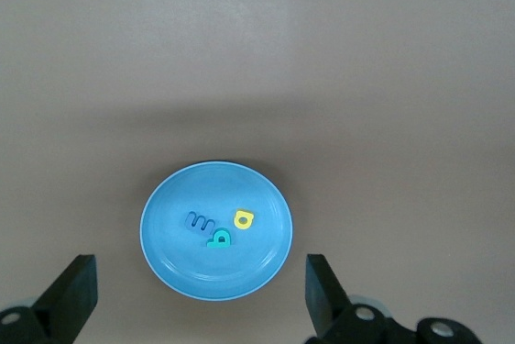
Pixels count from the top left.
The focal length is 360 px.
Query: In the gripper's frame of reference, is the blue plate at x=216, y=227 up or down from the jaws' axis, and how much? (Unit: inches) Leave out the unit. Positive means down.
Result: 3.9
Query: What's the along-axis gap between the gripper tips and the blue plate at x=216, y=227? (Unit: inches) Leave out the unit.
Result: 12.1
